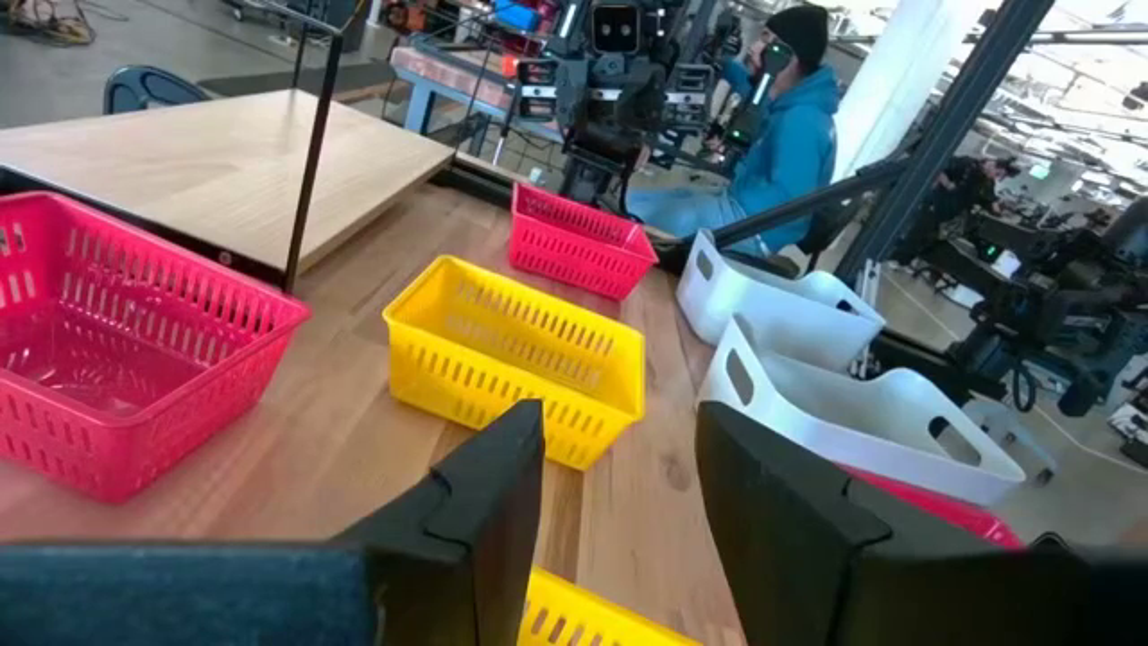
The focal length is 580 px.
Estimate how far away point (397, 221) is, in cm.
56.9
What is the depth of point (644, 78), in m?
0.529
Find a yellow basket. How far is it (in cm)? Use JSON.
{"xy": [564, 357], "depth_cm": 42.3}
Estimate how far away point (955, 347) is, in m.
0.834
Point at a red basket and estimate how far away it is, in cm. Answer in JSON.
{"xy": [146, 338], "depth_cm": 30.3}
